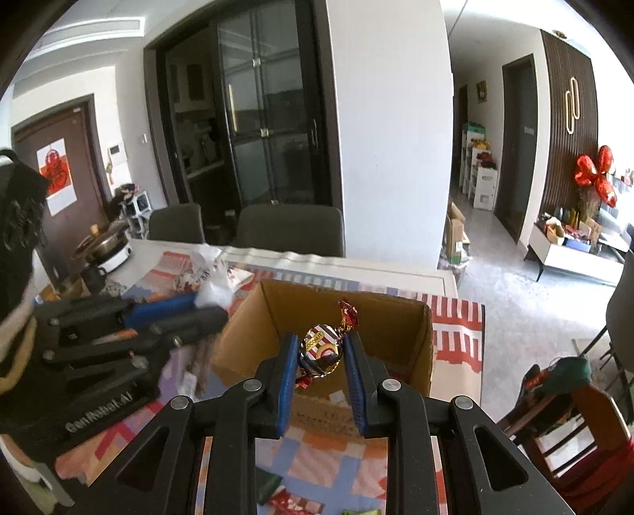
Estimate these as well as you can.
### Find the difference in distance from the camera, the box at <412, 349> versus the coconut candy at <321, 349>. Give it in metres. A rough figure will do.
0.2 metres

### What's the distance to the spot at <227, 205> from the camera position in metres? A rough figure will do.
2.5 metres

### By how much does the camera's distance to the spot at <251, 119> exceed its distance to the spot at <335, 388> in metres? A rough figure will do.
0.9 metres

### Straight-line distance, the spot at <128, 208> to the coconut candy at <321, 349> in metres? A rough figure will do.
2.4 metres

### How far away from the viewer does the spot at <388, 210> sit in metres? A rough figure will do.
1.3 metres

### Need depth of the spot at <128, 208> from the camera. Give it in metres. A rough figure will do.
1.6 metres

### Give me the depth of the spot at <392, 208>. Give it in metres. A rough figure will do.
1.3 metres

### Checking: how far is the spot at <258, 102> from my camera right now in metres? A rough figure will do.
1.2 metres

